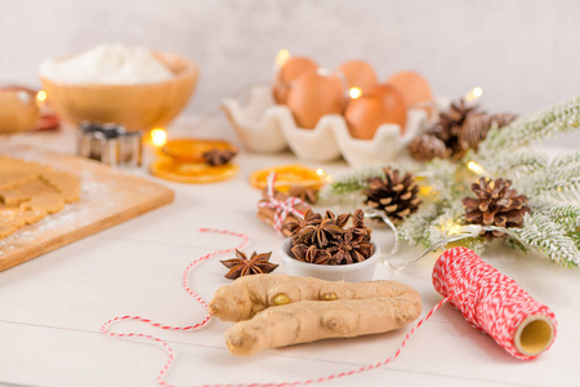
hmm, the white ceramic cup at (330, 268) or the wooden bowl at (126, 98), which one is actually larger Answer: The wooden bowl.
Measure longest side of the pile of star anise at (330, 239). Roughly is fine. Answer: 0.05 m.
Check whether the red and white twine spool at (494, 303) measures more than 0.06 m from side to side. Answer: Nope.
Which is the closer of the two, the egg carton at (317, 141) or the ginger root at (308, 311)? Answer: The ginger root.
